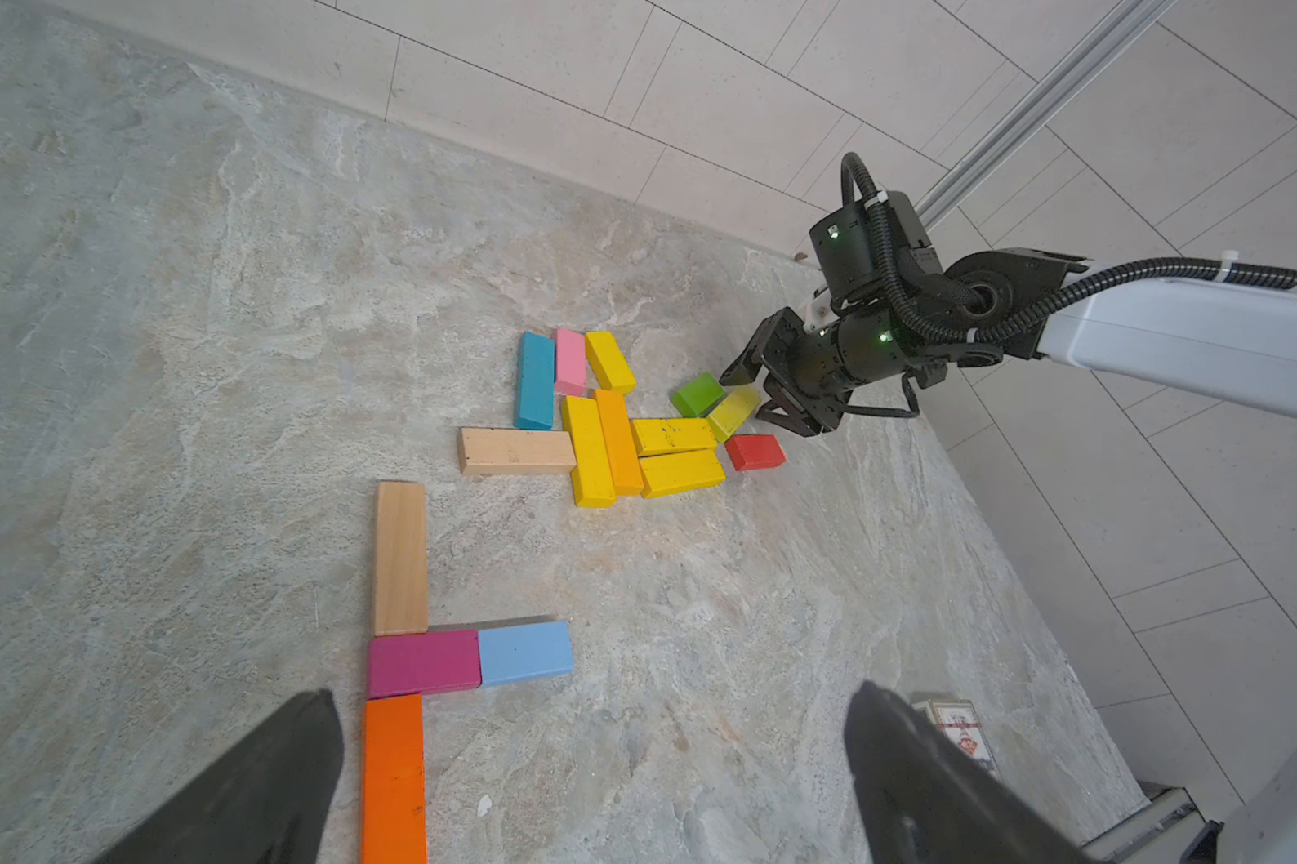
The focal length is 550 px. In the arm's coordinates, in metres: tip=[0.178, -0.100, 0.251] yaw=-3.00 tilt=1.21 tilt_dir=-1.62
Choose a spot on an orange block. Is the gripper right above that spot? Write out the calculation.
Orange block: at (395, 775)
Spot straight below the gripper: (370, 819)
Gap right in the image ≈ 0.007 m
Gap up in the image ≈ 0.016 m
Image right, in the arm's axes = (cos(yaw), sin(yaw)) = (cos(-3.00), sin(-3.00)) = (-0.990, -0.141)
Image up, in the arm's axes = (-sin(yaw), cos(yaw)) = (0.141, -0.990)
Move = gap right · image right + gap up · image up = 0.007 · (-0.990, -0.141) + 0.016 · (0.141, -0.990) = (-0.005, -0.017) m
New position = tip + move = (0.178, -0.100) + (-0.005, -0.017) = (0.173, -0.117) m
Length of the move = √((-0.005)² + (-0.017)²) = 0.018 m
Lined up (within 0.02 m)? 0.018 < 0.02, so yes
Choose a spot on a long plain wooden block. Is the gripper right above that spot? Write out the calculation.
Long plain wooden block: at (402, 559)
Spot straight below the gripper: (370, 819)
Gap right in the image ≈ -0.012 m, after correcting for the viewing angle (in raw pixels, the point is right of the landing spot)
Gap up in the image ≈ 0.115 m
Image right, in the arm's axes = (cos(yaw), sin(yaw)) = (cos(-3.00), sin(-3.00)) = (-0.990, -0.141)
Image up, in the arm's axes = (-sin(yaw), cos(yaw)) = (0.141, -0.990)
Move = gap right · image right + gap up · image up = -0.012 · (-0.990, -0.141) + 0.115 · (0.141, -0.990) = (0.028, -0.112) m
New position = tip + move = (0.178, -0.100) + (0.028, -0.112) = (0.206, -0.212) m
Length of the move = √(0.028² + (-0.112)²) = 0.115 m
Lined up (within 0.02 m)? 0.115 ≥ 0.02, so no
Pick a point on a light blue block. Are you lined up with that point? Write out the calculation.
Light blue block: at (525, 652)
Spot straight below the gripper: (370, 819)
Gap right in the image ≈ 0.067 m
Gap up in the image ≈ 0.076 m
Image right, in the arm's axes = (cos(yaw), sin(yaw)) = (cos(-3.00), sin(-3.00)) = (-0.990, -0.141)
Image up, in the arm's axes = (-sin(yaw), cos(yaw)) = (0.141, -0.990)
Move = gap right · image right + gap up · image up = 0.067 · (-0.990, -0.141) + 0.076 · (0.141, -0.990) = (-0.056, -0.085) m
New position = tip + move = (0.178, -0.100) + (-0.056, -0.085) = (0.122, -0.185) m
Length of the move = √((-0.056)² + (-0.085)²) = 0.102 m
Lined up (within 0.02 m)? 0.102 ≥ 0.02, so no
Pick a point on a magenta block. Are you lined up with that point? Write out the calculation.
Magenta block: at (425, 662)
Spot straight below the gripper: (370, 819)
Gap right in the image ≈ 0.011 m
Gap up in the image ≈ 0.065 m
Image right, in the arm's axes = (cos(yaw), sin(yaw)) = (cos(-3.00), sin(-3.00)) = (-0.990, -0.141)
Image up, in the arm's axes = (-sin(yaw), cos(yaw)) = (0.141, -0.990)
Move = gap right · image right + gap up · image up = 0.011 · (-0.990, -0.141) + 0.065 · (0.141, -0.990) = (-0.002, -0.066) m
New position = tip + move = (0.178, -0.100) + (-0.002, -0.066) = (0.176, -0.166) m
Length of the move = √((-0.002)² + (-0.066)²) = 0.066 m
Lined up (within 0.02 m)? 0.066 ≥ 0.02, so no
